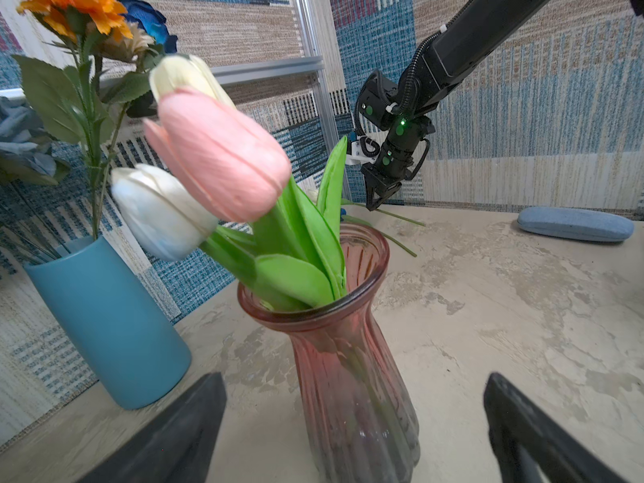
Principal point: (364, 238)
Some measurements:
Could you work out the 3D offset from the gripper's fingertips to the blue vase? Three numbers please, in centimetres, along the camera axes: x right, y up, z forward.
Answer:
(-27.9, -8.4, 25.1)
